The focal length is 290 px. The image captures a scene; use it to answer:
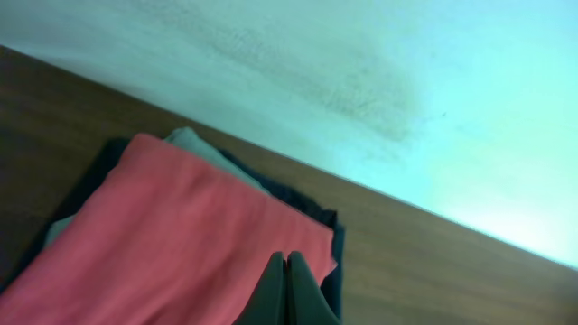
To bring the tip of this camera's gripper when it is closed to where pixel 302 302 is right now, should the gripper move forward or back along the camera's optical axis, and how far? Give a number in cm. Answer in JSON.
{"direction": "back", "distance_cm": 3.3}

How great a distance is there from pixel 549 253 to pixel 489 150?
43.8 centimetres

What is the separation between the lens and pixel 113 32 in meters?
0.25

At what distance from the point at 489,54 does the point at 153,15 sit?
260 mm

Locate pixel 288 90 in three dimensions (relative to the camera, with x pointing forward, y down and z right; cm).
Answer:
(28.5, -7.0, -0.1)

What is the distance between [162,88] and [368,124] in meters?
0.22

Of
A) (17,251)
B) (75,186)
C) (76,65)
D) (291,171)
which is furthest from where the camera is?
(291,171)

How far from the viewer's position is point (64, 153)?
267mm

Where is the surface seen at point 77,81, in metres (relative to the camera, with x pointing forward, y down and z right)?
(0.296, -0.083, -0.217)

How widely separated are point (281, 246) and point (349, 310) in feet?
0.64

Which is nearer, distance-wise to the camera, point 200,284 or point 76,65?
point 200,284

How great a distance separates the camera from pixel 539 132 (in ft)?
0.92

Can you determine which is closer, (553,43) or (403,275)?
(553,43)

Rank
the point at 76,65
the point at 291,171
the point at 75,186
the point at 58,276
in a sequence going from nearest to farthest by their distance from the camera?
the point at 58,276, the point at 75,186, the point at 76,65, the point at 291,171

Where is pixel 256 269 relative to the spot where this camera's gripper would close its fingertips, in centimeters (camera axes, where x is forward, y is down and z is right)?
(11.1, 4.1, -2.3)

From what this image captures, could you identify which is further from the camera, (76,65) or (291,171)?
(291,171)

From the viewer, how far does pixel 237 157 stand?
0.36m

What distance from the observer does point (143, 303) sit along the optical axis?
0.567ft

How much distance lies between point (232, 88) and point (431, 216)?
0.39 meters

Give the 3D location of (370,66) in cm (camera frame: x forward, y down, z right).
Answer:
(24.5, -8.1, 6.8)

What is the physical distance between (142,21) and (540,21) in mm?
289

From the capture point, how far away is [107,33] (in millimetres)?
253

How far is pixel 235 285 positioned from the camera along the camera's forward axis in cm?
19.6

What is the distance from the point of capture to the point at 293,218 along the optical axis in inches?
9.35

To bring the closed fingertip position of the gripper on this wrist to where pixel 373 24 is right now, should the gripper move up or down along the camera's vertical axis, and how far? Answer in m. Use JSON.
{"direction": "up", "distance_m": 0.134}

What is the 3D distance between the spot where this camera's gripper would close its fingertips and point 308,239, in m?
0.14

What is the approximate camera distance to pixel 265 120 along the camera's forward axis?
13.15 inches
